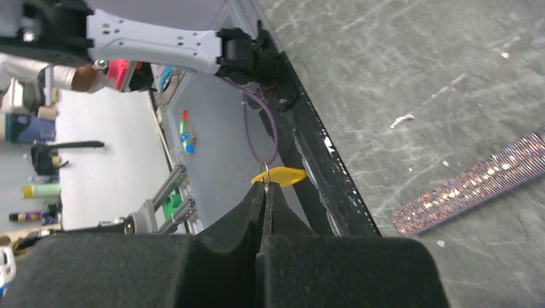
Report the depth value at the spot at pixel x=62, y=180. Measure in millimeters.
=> about 2180 millimeters
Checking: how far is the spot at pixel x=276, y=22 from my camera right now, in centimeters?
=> about 60.9 centimeters
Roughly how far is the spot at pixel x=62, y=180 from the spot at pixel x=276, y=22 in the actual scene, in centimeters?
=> about 236.6 centimeters
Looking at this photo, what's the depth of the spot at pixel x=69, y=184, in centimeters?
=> about 219.1 centimeters
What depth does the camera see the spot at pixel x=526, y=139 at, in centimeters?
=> about 28.3 centimeters
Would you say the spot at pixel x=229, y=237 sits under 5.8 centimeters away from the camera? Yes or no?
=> no
